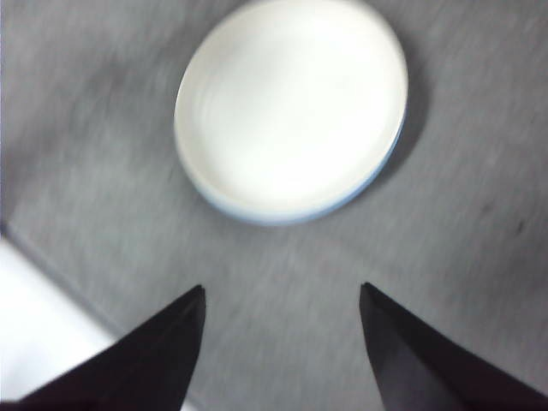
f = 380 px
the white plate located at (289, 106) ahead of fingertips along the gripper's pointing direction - 25.1 cm
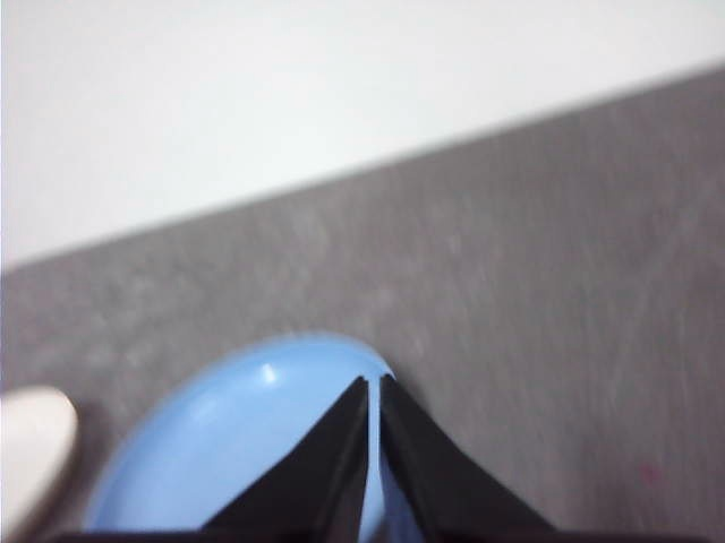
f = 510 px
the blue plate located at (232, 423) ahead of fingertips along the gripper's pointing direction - 19.1 cm
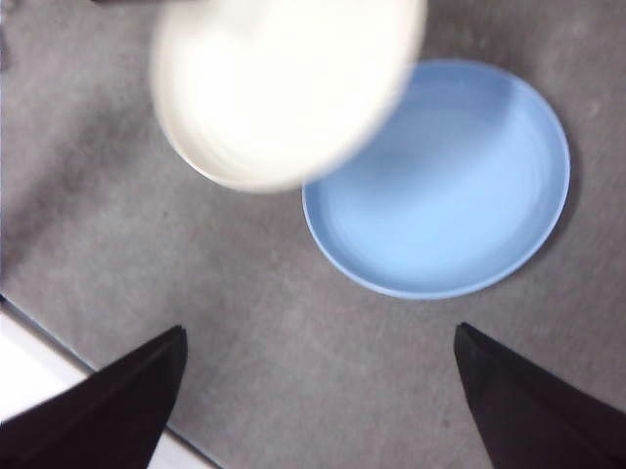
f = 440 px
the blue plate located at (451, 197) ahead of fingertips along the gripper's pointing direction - 22.9 cm
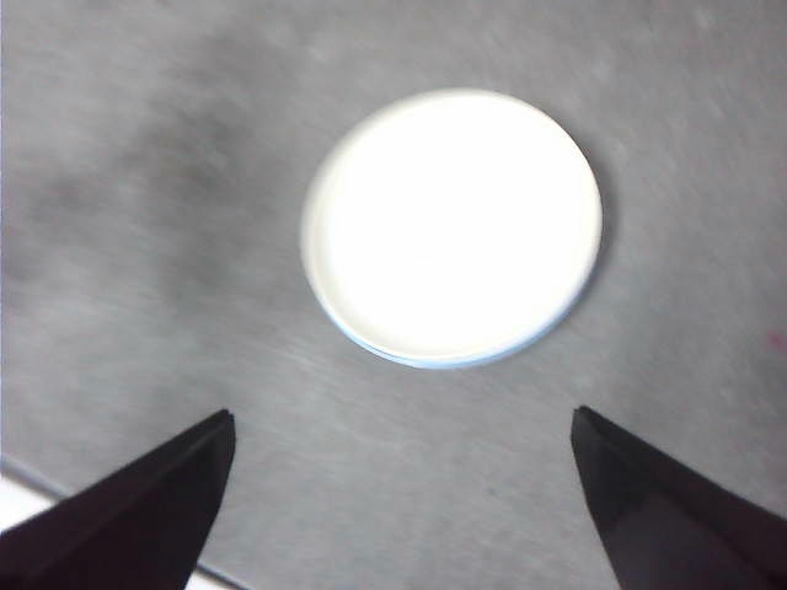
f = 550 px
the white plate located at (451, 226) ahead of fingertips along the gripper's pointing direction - 29.4 cm
